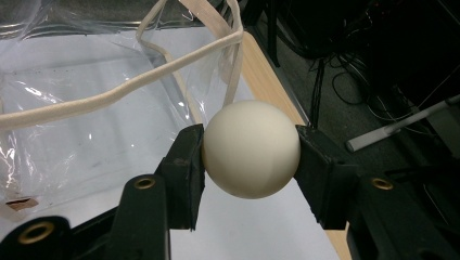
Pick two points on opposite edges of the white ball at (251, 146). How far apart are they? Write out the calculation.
Actual size ≈ 3.9 cm
Opposite edges: (251, 100), (251, 198)
Apparent size = 198 - 100 = 98 px
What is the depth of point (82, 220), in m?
0.278
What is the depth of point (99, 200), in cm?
29.2
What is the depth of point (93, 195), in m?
0.293
